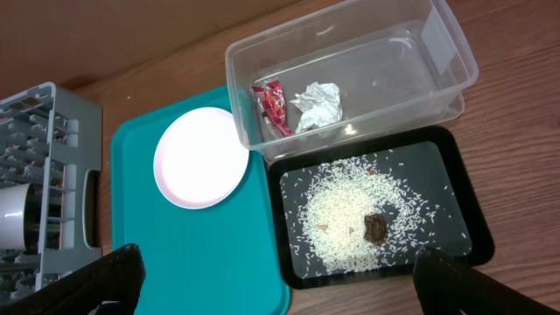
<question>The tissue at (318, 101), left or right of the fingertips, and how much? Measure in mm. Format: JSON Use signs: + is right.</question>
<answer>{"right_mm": 59}</answer>
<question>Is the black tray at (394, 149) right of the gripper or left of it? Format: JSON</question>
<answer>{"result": "right"}</answer>
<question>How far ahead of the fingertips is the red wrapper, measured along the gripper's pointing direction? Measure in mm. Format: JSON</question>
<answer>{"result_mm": 428}</answer>
